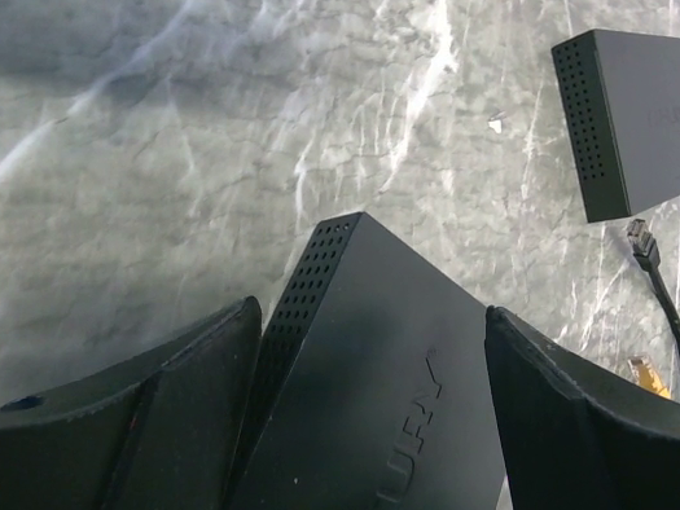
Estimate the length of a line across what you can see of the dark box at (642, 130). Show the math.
Physical span ≈ 9.7 cm
Endpoints: (622, 33), (658, 203)
Span in pixels = sqrt((658 - 622)^2 + (203 - 33)^2) = 174 px
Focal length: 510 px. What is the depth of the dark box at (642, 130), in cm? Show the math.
Depth = focal length * physical span / span in pixels = 510 * 9.7 / 174 = 28.4 cm
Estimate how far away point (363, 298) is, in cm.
14.6
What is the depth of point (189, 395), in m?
0.099
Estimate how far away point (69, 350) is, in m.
0.123
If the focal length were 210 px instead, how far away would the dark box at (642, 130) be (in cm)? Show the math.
Depth = focal length * physical span / span in pixels = 210 * 9.7 / 174 = 11.7 cm
